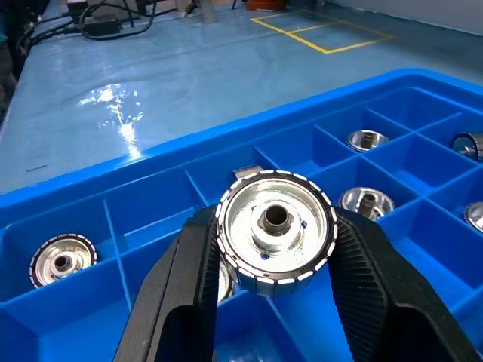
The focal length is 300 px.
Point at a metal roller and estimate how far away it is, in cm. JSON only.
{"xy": [277, 220], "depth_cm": 8.6}
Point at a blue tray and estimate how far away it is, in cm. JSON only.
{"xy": [130, 204], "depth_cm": 18.5}
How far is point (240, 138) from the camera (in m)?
0.200
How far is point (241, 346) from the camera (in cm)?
14.8
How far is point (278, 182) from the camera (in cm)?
9.4
